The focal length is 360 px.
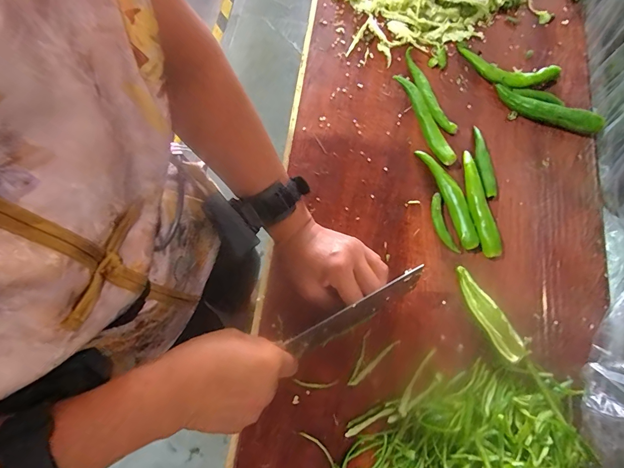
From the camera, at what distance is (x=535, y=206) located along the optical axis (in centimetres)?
42.5

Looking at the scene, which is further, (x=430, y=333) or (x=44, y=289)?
(x=430, y=333)

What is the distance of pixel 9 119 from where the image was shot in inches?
7.16

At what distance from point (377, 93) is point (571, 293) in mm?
348

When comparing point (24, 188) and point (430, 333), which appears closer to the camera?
point (24, 188)

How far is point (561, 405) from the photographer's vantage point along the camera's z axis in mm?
349

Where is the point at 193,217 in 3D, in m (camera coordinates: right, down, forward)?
(-0.127, -0.018, 0.407)

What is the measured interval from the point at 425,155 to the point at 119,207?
348 mm

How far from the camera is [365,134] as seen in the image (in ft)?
1.55

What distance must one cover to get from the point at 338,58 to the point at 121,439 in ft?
1.61

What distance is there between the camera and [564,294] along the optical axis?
390mm

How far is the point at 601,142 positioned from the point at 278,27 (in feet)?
4.26

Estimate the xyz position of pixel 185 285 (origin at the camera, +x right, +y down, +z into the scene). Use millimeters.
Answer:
(-134, 56, 404)

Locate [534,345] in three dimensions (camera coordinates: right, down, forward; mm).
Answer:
(244, 122, 374)

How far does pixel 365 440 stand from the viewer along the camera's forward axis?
36.9cm

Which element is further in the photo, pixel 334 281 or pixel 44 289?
pixel 334 281

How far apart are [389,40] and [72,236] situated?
469 mm

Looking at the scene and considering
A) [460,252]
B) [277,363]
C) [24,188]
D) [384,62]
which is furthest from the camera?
[384,62]

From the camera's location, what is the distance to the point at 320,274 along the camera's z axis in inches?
14.88

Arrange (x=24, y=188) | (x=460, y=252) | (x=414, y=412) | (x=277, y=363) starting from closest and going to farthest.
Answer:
(x=24, y=188), (x=277, y=363), (x=414, y=412), (x=460, y=252)

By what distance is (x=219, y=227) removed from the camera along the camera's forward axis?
383mm

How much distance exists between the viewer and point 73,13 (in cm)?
20.2
